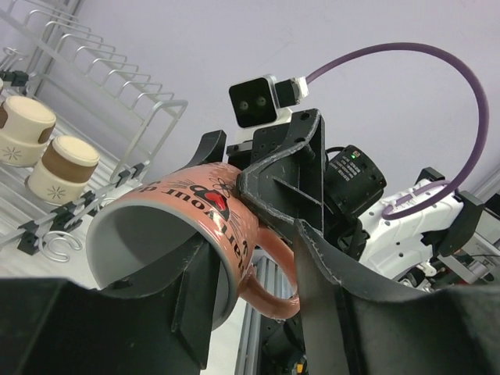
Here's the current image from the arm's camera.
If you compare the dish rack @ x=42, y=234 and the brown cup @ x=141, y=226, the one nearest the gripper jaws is the brown cup.
